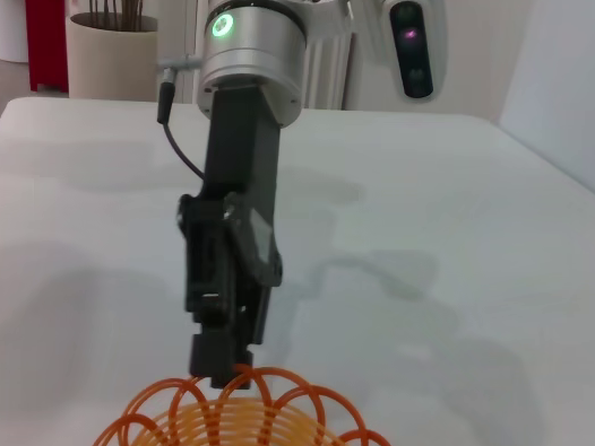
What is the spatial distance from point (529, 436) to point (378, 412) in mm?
82

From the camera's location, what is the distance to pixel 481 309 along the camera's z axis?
1.608ft

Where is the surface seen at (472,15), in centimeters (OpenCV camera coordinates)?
(32.3, -38.5, 129.7)

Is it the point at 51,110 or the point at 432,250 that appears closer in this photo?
the point at 432,250

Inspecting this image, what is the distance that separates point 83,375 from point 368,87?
166.7cm

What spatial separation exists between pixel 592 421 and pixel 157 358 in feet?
0.820

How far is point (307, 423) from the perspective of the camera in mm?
318

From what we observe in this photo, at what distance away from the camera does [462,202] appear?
2.198 ft

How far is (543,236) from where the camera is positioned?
61.9 cm

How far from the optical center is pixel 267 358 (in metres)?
0.409

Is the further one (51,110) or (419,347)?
(51,110)

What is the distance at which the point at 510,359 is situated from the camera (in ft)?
1.437

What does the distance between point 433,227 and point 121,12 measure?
2.297 m

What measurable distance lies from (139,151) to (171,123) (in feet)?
0.342

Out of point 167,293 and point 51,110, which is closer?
point 167,293

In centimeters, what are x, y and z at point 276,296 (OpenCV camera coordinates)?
(-1.5, 5.1, 47.4)

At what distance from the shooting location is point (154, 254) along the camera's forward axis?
1.670ft

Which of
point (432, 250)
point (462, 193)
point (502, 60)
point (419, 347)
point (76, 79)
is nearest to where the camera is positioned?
point (419, 347)

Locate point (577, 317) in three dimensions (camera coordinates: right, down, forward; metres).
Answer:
(0.199, 0.068, 0.496)

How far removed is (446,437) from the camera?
366 mm

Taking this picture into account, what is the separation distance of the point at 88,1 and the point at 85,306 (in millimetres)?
2640

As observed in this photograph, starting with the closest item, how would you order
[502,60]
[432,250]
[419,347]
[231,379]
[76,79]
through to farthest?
[231,379], [419,347], [432,250], [502,60], [76,79]

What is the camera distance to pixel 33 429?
0.336 m
